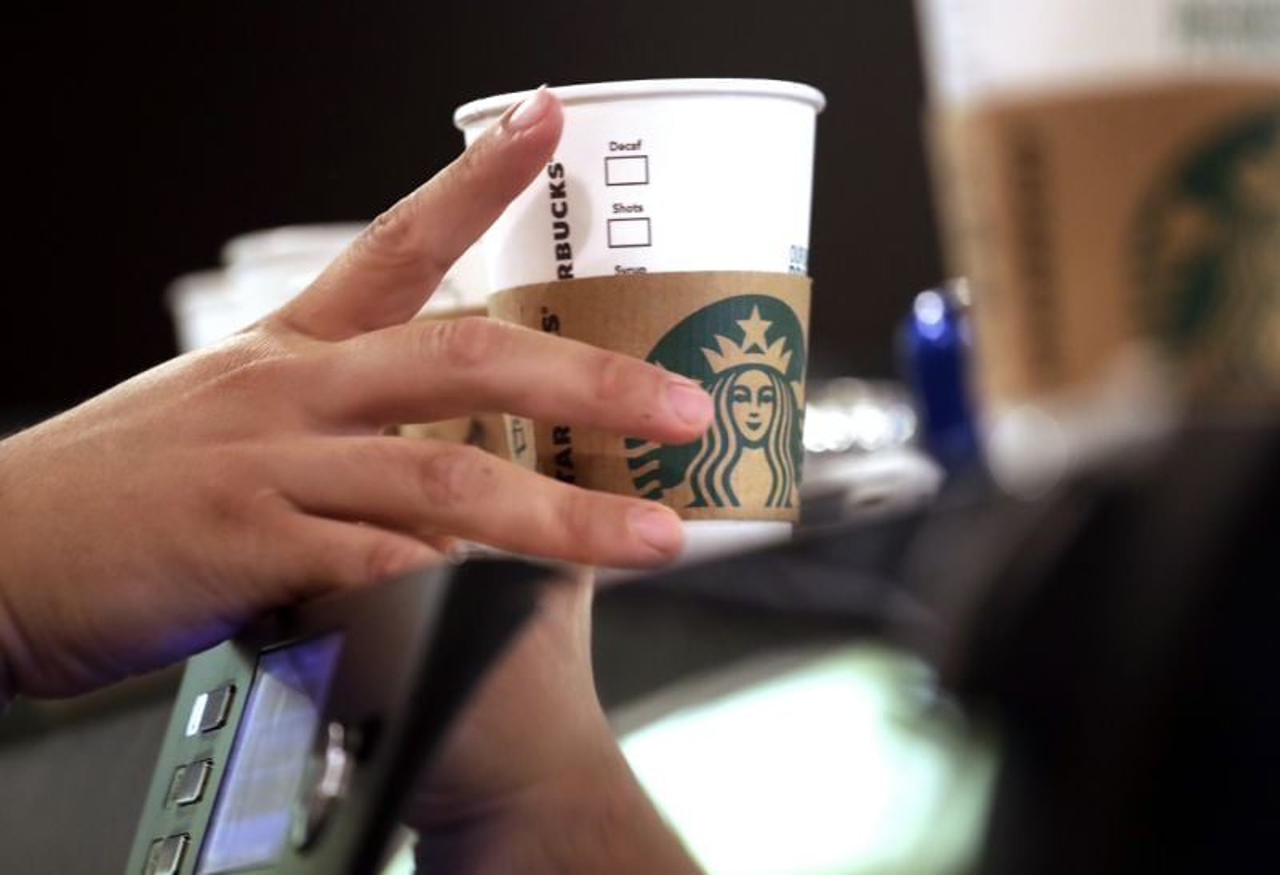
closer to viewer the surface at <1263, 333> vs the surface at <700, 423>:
surface at <700, 423>
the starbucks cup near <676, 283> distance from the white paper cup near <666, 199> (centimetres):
2.1
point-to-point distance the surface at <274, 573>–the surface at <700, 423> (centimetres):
10.6
